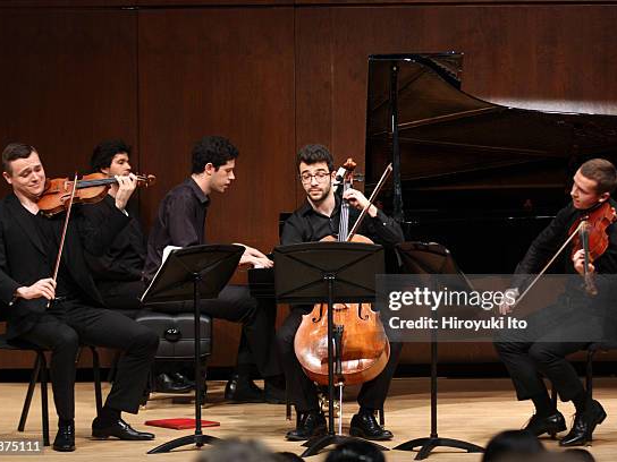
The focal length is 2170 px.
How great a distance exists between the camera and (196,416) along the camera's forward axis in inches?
338

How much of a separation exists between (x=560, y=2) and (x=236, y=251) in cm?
485

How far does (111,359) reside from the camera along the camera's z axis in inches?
514

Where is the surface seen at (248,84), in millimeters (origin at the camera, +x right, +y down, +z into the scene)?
(-355, -876, 12962)

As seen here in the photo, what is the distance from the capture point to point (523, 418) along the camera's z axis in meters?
10.1

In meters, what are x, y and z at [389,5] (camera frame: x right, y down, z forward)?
(0.48, -1.34, 12.87)

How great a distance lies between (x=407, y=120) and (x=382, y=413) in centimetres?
205

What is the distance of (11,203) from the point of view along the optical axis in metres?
9.04

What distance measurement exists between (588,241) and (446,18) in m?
4.22

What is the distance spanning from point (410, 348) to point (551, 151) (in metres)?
2.22

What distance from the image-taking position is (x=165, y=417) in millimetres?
10423

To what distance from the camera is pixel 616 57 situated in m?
12.8

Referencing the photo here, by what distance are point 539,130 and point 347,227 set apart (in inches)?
92.7

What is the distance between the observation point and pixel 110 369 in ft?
41.9

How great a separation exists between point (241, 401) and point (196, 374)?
2739 millimetres

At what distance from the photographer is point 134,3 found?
1287 centimetres

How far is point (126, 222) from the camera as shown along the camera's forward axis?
925cm

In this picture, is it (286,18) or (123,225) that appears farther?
(286,18)

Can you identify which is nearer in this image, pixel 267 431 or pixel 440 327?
pixel 267 431

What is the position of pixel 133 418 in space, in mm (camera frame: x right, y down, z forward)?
(-840, 900, 10416)

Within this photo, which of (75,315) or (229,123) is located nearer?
(75,315)
